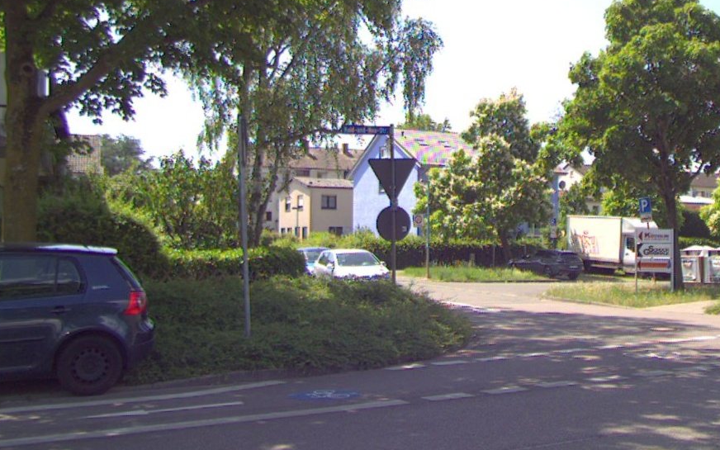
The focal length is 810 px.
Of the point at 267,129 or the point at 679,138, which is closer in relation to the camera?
the point at 267,129

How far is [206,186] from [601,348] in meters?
15.1

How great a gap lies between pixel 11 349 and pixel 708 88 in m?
21.4

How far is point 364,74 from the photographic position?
65.1 ft

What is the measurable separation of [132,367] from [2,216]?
3.34m

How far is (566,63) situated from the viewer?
26174 millimetres

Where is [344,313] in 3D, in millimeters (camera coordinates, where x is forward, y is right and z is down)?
(11655, -186, 1203)

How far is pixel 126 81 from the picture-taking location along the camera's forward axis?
14.1 meters

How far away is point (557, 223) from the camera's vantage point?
5521cm

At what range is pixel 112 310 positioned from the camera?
29.0ft

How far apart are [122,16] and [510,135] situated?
111 feet

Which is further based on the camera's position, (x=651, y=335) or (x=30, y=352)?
(x=651, y=335)

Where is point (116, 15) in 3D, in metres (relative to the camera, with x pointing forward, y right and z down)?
(10.38, -2.96, -2.48)

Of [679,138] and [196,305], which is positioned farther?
[679,138]

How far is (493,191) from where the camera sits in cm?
4093

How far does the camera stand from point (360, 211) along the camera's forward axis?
216ft

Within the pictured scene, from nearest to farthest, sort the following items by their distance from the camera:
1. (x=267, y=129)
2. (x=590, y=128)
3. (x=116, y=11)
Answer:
(x=116, y=11)
(x=267, y=129)
(x=590, y=128)

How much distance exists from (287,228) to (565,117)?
56746 millimetres

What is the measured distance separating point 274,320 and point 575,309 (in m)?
9.13

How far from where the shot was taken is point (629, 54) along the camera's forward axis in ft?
74.4

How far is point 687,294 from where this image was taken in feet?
70.7

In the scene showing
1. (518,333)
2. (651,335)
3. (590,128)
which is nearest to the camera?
(651,335)

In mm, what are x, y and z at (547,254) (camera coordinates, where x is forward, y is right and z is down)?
(39251, 9239, 1421)
